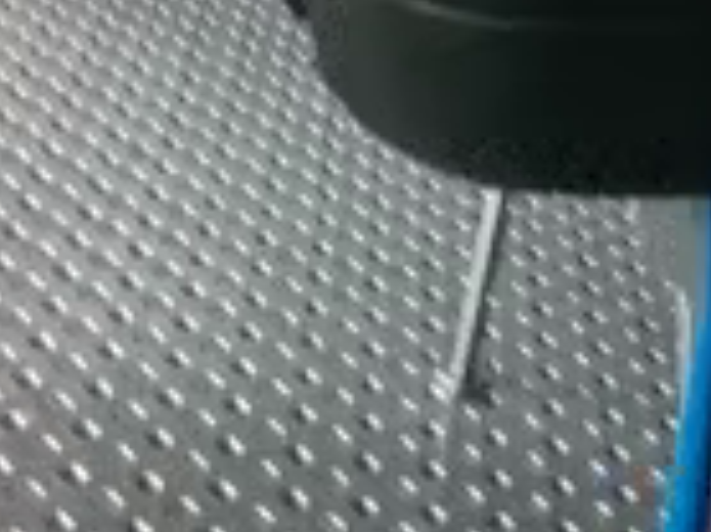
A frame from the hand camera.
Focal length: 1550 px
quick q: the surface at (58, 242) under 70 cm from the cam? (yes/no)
Yes.

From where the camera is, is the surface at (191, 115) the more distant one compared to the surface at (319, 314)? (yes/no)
Yes.

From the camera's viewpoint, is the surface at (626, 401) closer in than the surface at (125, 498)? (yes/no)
No.

